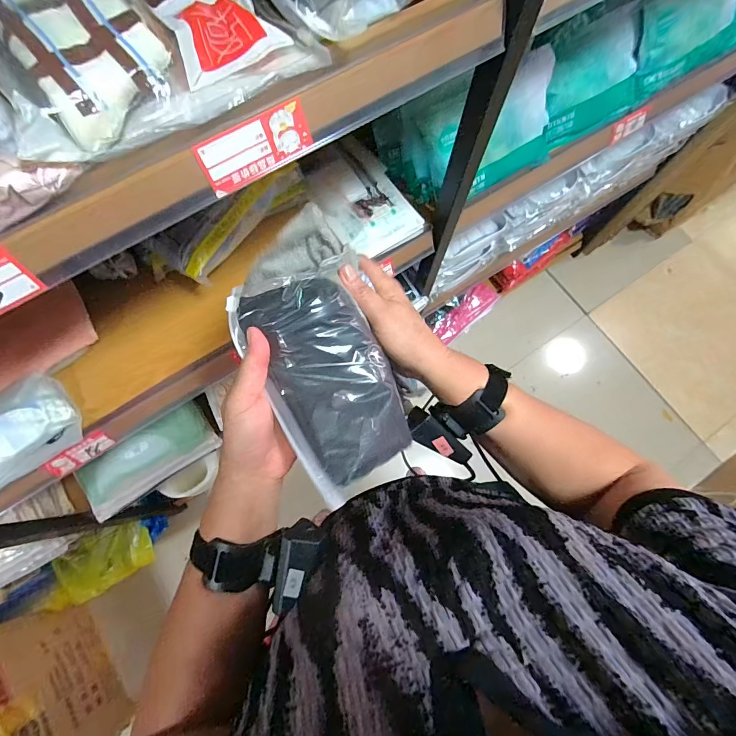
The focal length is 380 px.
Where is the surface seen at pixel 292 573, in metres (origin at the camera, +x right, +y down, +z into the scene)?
(-0.060, 0.162, 0.301)

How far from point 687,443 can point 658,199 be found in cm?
98.2

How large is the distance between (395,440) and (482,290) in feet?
3.017

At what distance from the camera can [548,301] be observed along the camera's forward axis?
5.663ft

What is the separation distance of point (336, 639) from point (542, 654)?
10.0 cm

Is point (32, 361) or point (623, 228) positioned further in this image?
point (623, 228)

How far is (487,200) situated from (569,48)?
243mm

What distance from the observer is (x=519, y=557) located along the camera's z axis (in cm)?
21.4

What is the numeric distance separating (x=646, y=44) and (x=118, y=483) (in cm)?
127.1

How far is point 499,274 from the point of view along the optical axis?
1389 millimetres

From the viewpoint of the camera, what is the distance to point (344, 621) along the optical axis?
0.680ft

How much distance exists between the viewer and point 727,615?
173 millimetres

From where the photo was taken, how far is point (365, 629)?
0.203 m

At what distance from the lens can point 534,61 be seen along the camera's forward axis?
0.569 m

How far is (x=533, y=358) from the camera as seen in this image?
5.202ft

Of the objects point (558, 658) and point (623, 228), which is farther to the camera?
point (623, 228)

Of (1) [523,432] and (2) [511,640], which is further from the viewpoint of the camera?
(1) [523,432]

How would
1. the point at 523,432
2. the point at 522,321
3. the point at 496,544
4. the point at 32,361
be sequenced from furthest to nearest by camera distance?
the point at 522,321 → the point at 32,361 → the point at 523,432 → the point at 496,544

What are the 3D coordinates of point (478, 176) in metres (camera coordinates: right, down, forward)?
(0.179, -0.312, 0.623)

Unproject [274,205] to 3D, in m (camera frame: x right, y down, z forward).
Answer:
(-0.141, -0.244, 0.568)

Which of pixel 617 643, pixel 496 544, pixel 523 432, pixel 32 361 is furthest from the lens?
pixel 32 361

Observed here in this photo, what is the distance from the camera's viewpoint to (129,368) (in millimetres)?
555

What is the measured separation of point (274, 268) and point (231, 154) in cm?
9.1
